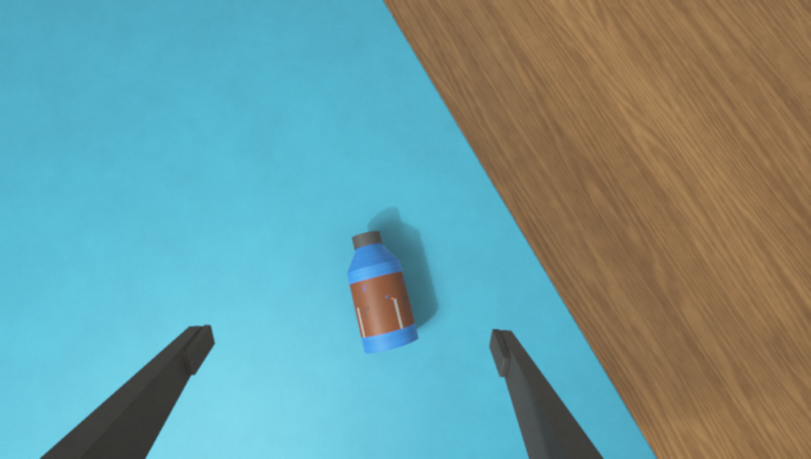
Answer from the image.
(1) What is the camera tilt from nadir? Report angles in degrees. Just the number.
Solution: 9
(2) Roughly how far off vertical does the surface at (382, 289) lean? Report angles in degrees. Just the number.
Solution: 79
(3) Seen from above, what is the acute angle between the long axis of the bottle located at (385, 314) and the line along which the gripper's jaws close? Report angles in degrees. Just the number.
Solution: 75
